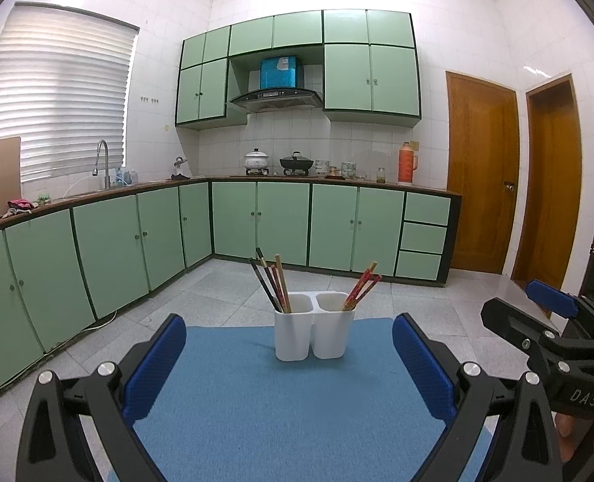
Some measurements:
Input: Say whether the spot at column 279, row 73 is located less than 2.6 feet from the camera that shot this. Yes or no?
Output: No.
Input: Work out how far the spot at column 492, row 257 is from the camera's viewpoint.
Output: Around 6.9 feet.
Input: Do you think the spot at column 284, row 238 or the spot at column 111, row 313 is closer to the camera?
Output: Going with the spot at column 111, row 313.
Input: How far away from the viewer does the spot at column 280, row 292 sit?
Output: The depth is 1.3 feet.
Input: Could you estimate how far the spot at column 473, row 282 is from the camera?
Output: About 6.3 feet from the camera.
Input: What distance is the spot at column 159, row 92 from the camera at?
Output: The spot at column 159, row 92 sits about 6.2 feet away.
